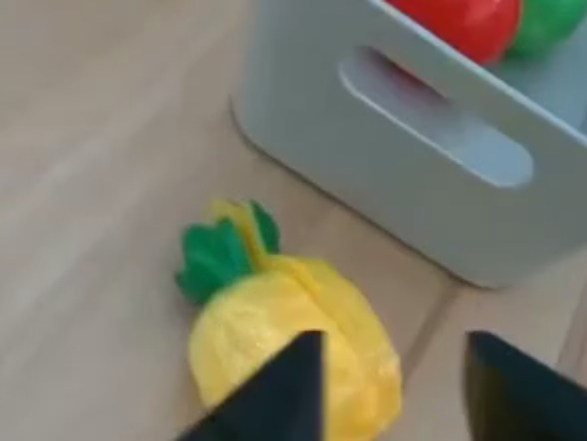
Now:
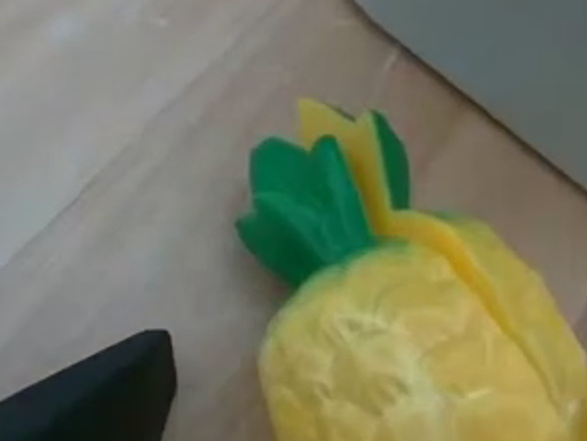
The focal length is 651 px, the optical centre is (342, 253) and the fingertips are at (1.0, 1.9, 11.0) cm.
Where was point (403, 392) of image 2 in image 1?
[264, 343]
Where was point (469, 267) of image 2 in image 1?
[304, 278]
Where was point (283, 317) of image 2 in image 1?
[200, 319]
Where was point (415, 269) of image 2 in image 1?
[274, 282]
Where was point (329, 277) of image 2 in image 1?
[224, 291]
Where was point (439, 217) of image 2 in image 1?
[293, 257]
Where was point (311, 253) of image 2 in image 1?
[218, 284]
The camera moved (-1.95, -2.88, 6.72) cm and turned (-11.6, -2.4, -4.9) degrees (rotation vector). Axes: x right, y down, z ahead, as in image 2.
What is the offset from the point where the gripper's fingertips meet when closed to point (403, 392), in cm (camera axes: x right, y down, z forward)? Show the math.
Match in image 1: (264, 343)
Lens distortion: small
Corrected for the turn = (264, 343) rotated by (11.6, 2.4, 4.9) degrees = (290, 205)
Disparity in y = 205 − 392 = -187 px
Pixels from centre = 205 − 253 = -48 px
Depth = (focal length × move down − pixels from centre × move ahead) / disparity = (651 × (-2.88) − (-48) × 6.72) / (-187) = (-1874.88 − (-322.56)) / (-187) = -1552.32 / (-187) = 8.3 cm
Right of the camera = (x − centre x) × depth / focal length = (403 − 342) × 8.3 / 651 = 0.8 cm
Down from the camera = (y − centre y) × depth / focal length = (392 − 253) × 8.3 / 651 = 1.8 cm
Offset = (right, down, depth) − fingertips = (0.8, 1.8, 8.3) − (1.0, 1.9, 11.0) = (-0.2, -0.1, -2.7) cm
Between the fingers? maybe
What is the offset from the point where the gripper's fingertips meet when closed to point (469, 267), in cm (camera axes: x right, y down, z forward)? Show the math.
Match in image 1: (304, 278)
Lens distortion: small
Corrected for the turn = (304, 278) rotated by (11.6, 2.4, 4.9) degrees = (335, 143)
Disparity in x = 335 − 469 = -134 px
Pixels from centre = 335 − 342 = -7 px
Depth = (focal length × move right − pixels from centre × move ahead) / disparity = (651 × (-1.95) − (-7) × 6.72) / (-134) = (-1269.45 − (-47.04)) / (-134) = -1222.41 / (-134) = 9.1 cm
Right of the camera = (x − centre x) × depth / focal length = (469 − 342) × 9.1 / 651 = 1.8 cm
Down from the camera = (y − centre y) × depth / focal length = (267 − 253) × 9.1 / 651 = 0.2 cm
Offset = (right, down, depth) − fingertips = (1.8, 0.2, 9.1) − (1.0, 1.9, 11.0) = (0.8, -1.7, -1.9) cm
Between the fingers? no
